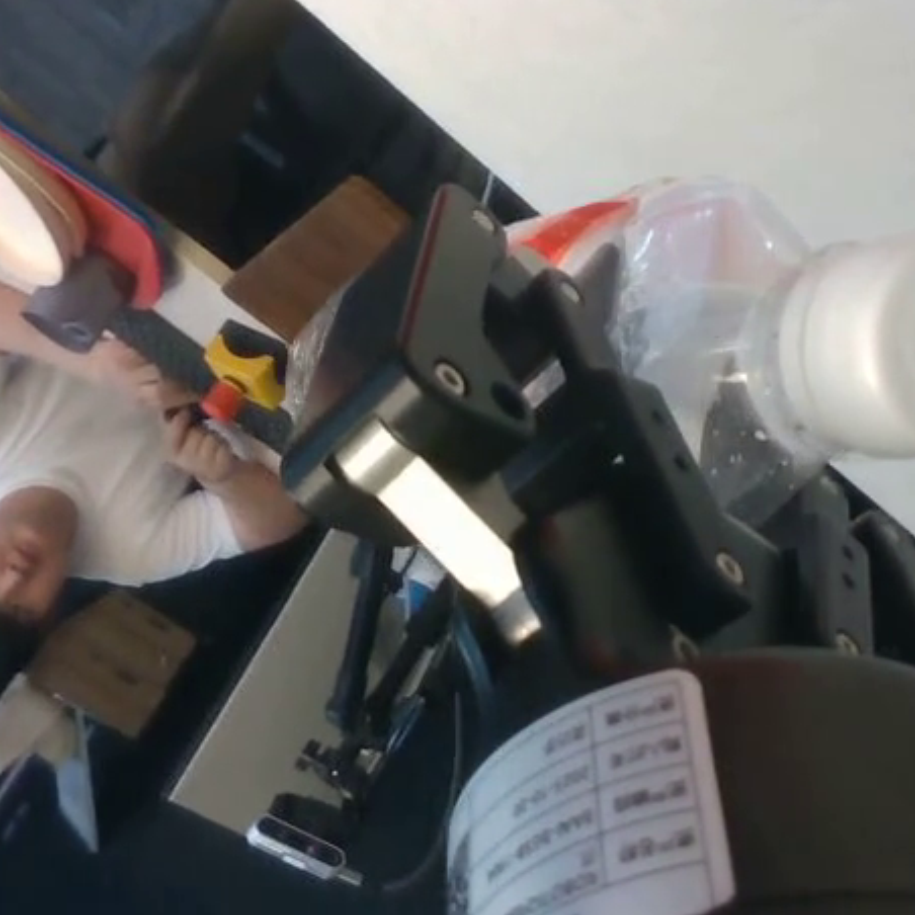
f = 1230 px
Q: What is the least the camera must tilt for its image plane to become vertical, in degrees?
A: 19 deg.
